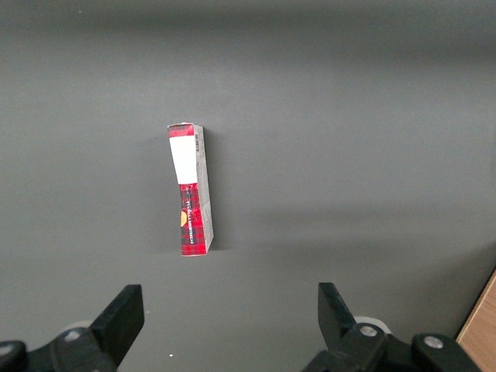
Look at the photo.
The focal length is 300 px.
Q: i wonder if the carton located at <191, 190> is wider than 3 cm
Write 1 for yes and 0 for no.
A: 1
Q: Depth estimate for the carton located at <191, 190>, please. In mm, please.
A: Approximately 479 mm
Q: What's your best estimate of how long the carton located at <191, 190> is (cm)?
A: Approximately 21.6 cm
